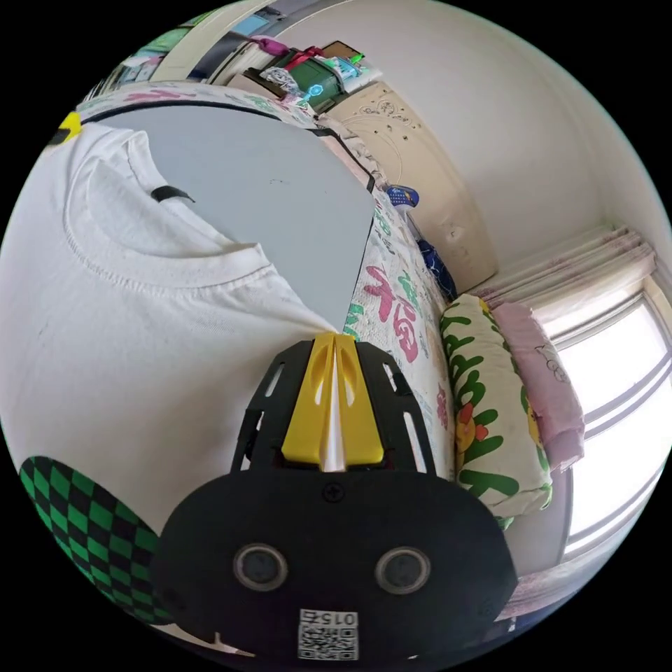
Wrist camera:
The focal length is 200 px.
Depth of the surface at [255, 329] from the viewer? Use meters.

Roughly 0.171 m

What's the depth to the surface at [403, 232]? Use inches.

Roughly 49.5 in

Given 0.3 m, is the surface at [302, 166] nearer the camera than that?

Nope

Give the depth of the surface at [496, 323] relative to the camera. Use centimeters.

Roughly 98.1 cm

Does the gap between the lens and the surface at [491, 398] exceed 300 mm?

Yep

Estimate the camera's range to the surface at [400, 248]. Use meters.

Roughly 0.942 m

